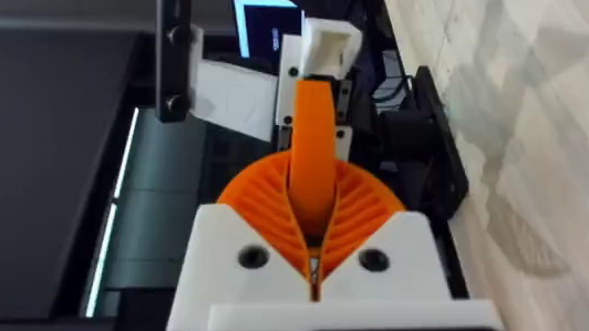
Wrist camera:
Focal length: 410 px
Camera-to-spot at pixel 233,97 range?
roughly 36.7 centimetres

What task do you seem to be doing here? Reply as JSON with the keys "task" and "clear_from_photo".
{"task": "unknown", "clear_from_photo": false}

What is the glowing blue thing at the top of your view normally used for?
It looks like a screen, which is normally used to display information or images.

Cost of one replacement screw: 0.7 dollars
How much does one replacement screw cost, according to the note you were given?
One replacement screw costs 0.7 dollars.

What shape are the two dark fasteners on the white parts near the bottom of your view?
They are round.

